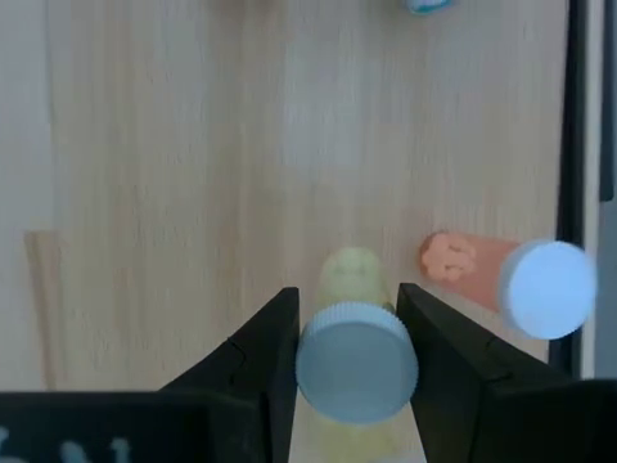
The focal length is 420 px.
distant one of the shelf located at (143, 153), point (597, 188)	point (597, 188)
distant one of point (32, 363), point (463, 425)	point (32, 363)
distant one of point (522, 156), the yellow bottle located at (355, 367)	point (522, 156)
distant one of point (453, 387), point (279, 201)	point (279, 201)
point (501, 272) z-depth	11.7 centimeters
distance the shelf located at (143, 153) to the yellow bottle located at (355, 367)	10.9 centimeters
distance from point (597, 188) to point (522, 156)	8.9 centimeters
